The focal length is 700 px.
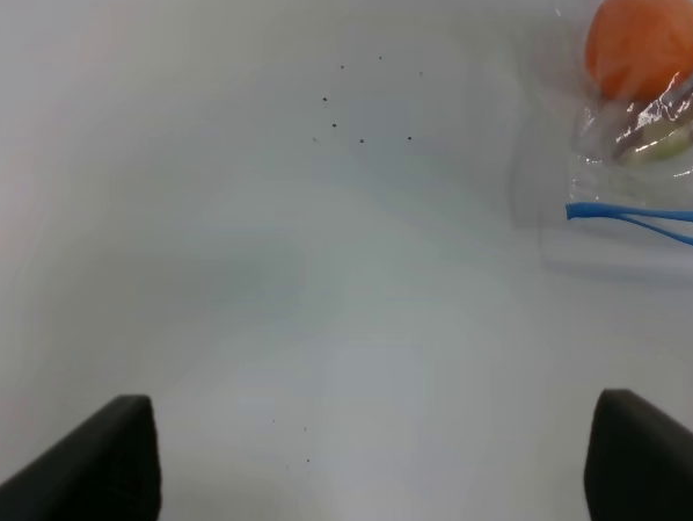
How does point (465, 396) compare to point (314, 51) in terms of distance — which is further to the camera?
point (314, 51)

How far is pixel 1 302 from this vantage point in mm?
435

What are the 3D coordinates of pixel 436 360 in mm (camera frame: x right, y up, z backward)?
(52, -58, -406)

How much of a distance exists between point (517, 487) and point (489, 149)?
0.244 m

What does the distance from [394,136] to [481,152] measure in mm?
63

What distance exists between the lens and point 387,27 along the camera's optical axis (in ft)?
1.851

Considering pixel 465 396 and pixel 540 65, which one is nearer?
pixel 465 396

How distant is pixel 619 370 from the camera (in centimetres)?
40.1

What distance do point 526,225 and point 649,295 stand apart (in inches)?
3.41

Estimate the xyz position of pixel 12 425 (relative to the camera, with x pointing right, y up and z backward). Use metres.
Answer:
(-0.181, -0.089, -0.386)

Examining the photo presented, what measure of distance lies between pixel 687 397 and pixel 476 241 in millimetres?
152

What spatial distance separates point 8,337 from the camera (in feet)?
1.379

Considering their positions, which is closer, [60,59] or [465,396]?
[465,396]

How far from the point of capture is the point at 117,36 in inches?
21.83

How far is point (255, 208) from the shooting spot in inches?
18.63

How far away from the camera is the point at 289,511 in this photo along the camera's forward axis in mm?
354

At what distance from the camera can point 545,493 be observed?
0.357m

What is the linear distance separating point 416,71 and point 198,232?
0.693ft

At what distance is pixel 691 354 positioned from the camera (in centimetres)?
40.7

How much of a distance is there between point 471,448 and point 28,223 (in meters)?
0.315

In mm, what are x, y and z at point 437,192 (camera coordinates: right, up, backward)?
(63, 47, -485)
